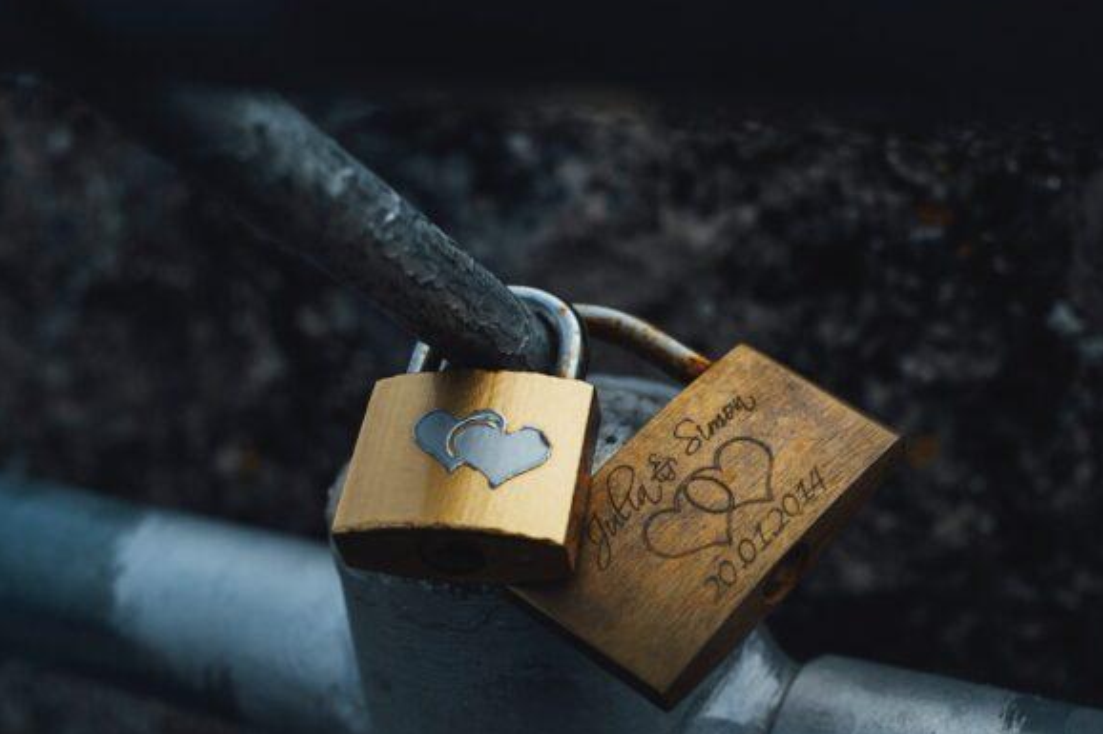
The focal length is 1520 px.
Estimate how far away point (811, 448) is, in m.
0.218
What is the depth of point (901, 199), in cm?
31.8
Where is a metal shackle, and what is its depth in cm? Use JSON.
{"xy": [552, 317], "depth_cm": 21.6}
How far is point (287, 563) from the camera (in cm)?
28.4
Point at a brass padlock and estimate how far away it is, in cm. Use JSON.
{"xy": [710, 511], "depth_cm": 21.1}
